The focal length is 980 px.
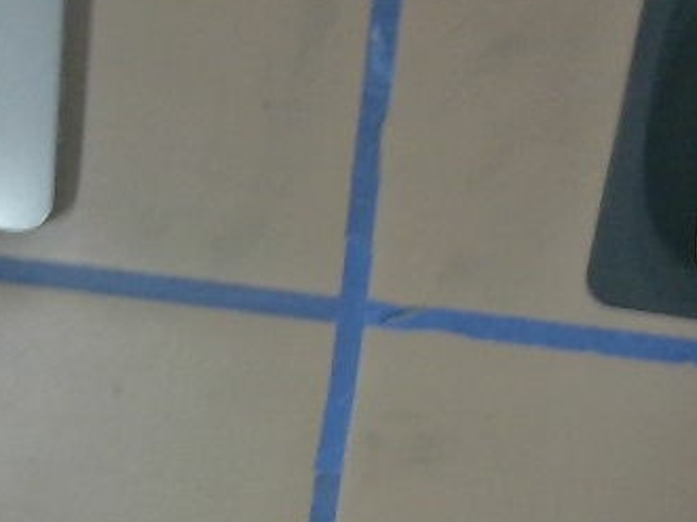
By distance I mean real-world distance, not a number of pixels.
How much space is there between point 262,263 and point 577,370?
0.129 metres

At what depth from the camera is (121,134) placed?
364 mm

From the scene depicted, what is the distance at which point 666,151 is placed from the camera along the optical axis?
14.49 inches

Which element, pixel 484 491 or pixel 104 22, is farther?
pixel 484 491

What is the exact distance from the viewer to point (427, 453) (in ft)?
1.260

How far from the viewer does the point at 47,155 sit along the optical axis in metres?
0.362

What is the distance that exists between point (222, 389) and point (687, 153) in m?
0.197

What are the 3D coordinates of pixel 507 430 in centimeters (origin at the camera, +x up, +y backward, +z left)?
(-6.7, -38.3, -6.3)

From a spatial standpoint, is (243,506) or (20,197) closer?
(20,197)

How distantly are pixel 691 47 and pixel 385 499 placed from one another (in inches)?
8.09

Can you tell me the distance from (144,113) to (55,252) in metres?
0.063

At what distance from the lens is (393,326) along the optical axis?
37.7 cm

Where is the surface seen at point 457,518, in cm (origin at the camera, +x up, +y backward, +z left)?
(-10.4, -38.8, -4.4)

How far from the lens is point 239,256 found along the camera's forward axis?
372 millimetres

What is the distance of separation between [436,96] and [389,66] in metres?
0.020

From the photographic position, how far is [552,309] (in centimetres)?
37.6

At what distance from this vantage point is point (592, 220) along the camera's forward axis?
371 mm

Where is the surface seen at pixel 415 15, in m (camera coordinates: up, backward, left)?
(0.088, -0.360, -0.024)

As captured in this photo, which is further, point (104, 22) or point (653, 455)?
point (653, 455)

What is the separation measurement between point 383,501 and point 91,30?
21.1 cm

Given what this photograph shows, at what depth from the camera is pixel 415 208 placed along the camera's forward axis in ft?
1.214
